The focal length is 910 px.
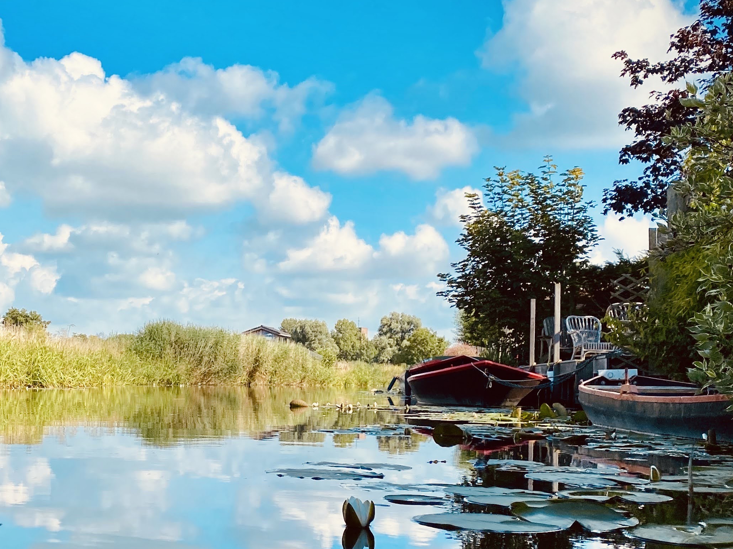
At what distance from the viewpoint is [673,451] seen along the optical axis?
5.82 m

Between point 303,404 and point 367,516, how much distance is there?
8.74 metres

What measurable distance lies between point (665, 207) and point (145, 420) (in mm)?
10289

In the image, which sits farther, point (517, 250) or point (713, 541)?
point (517, 250)

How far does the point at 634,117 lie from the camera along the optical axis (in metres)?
16.4

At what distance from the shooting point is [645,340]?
9.20 metres

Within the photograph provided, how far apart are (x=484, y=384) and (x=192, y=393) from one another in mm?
5860

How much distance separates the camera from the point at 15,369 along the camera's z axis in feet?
48.0

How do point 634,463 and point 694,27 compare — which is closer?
point 634,463

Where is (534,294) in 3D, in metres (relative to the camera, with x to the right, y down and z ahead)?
(3.36, 0.46, 19.27)

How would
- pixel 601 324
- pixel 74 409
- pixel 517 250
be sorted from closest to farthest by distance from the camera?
pixel 74 409
pixel 601 324
pixel 517 250

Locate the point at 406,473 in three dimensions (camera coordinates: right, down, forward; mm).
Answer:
(190, 979, 4455)

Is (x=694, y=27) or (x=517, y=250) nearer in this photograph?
(x=694, y=27)

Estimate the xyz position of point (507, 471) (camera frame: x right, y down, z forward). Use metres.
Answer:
(0.70, 0.99, 4.63)

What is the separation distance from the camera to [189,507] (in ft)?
10.2

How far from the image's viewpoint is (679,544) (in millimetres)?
2657

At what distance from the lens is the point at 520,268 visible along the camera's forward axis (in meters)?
19.6

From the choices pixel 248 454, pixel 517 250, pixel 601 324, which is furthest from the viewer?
pixel 517 250

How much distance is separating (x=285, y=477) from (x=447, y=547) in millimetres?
1564

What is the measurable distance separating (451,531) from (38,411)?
22.4 ft

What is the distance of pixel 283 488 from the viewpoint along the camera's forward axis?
3.70 metres

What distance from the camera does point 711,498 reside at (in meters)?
3.77

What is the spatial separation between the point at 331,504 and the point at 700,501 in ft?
4.71
